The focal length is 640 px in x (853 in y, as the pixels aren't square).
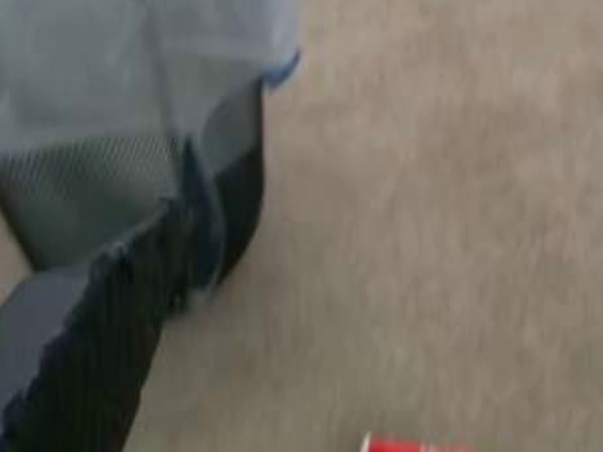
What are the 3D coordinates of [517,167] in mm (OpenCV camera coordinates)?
(218, -45, 616)

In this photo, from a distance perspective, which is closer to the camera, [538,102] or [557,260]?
[557,260]

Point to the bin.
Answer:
(112, 206)

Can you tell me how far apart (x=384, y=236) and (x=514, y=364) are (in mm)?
141

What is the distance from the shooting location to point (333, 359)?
47.7 cm

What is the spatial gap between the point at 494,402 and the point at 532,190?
0.206m

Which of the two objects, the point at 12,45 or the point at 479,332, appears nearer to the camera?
the point at 12,45

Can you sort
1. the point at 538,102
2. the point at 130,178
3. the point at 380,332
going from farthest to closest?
the point at 538,102 → the point at 380,332 → the point at 130,178

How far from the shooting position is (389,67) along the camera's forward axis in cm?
71.0

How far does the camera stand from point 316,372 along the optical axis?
1.543ft

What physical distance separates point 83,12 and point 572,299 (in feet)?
1.344

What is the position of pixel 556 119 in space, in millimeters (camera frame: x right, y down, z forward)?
(282, -89, 668)

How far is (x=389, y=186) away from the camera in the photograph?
1.944ft

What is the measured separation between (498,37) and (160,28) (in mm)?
551

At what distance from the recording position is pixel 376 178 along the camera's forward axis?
597 mm

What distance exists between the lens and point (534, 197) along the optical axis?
0.590 metres

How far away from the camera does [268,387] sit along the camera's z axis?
1.518 ft

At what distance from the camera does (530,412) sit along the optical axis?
17.75 inches
